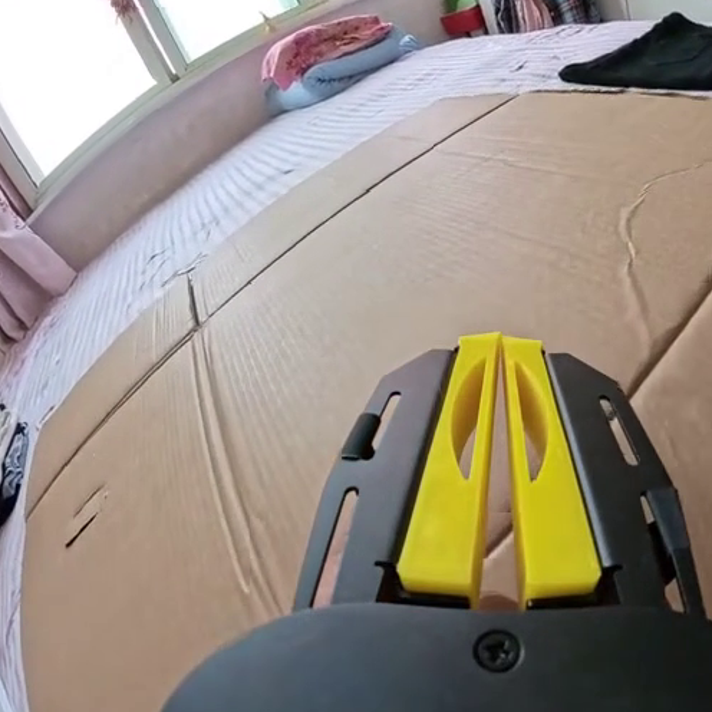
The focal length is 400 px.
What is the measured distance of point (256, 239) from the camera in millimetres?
791

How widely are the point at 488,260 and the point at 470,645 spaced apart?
1.234 ft

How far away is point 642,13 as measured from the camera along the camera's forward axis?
1.254 m

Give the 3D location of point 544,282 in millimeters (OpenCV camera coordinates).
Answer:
(161, -65, 319)

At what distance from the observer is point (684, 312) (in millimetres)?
224

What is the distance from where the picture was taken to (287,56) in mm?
1779

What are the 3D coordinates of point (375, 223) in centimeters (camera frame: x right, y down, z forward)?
(2.2, -18.7, 56.2)

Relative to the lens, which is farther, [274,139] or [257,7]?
[257,7]

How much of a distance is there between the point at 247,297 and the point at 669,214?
22.41 inches

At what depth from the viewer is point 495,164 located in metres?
0.506

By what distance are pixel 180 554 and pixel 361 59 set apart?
7.383 feet

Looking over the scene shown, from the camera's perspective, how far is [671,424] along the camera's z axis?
19.0 cm

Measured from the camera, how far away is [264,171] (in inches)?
50.99

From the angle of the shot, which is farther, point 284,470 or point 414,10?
point 414,10

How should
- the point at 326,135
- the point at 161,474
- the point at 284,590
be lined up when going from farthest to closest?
the point at 326,135 > the point at 161,474 > the point at 284,590

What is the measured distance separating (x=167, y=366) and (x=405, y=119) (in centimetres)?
74.1

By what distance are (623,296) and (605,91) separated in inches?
20.60

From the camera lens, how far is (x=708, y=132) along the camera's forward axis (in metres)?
0.320

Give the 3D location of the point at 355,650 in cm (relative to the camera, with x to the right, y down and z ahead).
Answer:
(-0.3, 4.3, 5.1)

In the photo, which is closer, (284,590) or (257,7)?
(284,590)

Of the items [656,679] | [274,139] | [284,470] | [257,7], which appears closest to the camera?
[656,679]

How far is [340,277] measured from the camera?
510 mm

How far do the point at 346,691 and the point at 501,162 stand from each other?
0.590m
